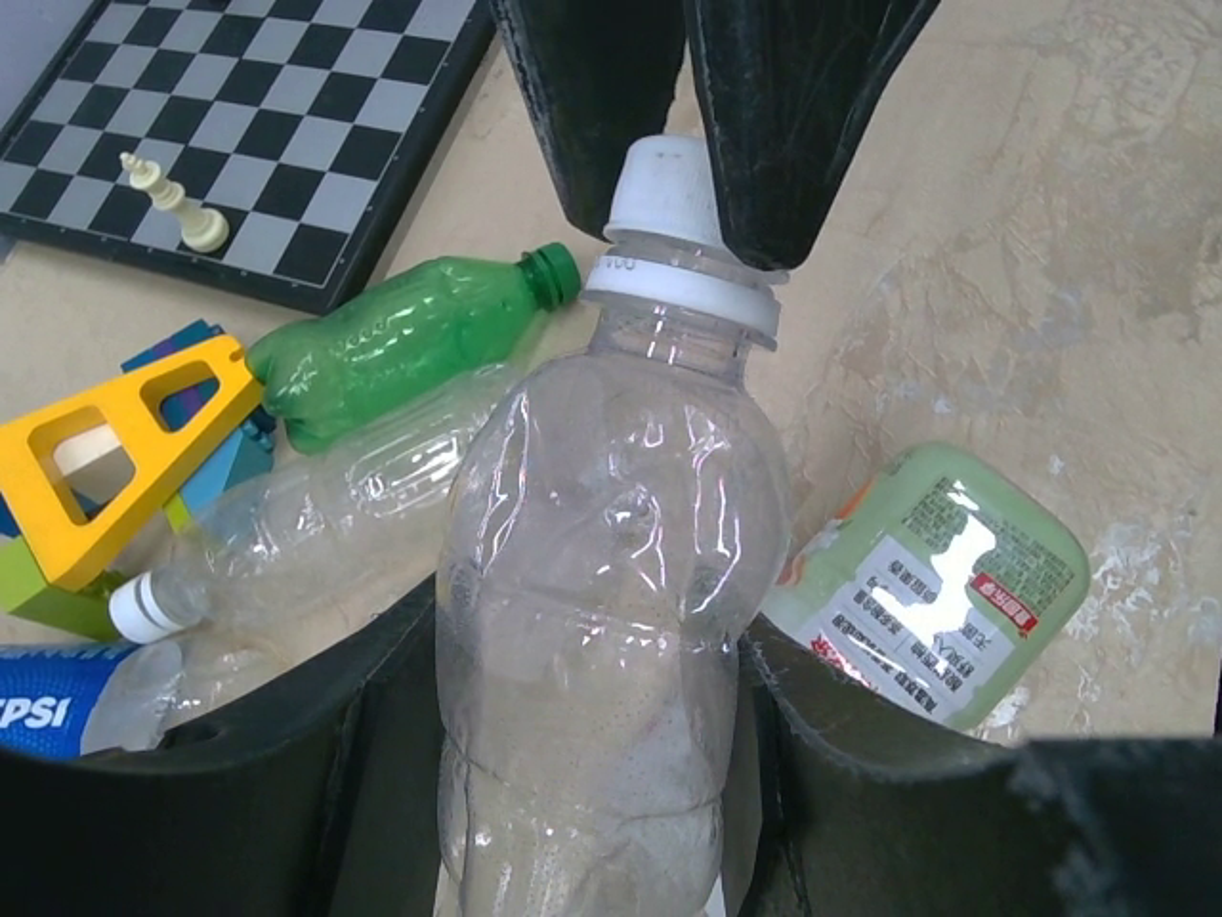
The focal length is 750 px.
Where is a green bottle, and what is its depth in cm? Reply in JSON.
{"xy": [451, 316], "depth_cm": 34.3}
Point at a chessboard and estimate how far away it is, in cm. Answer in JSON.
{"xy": [298, 115], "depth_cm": 44.6}
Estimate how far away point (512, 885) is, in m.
0.09
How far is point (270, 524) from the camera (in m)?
0.32
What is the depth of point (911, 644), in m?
0.24
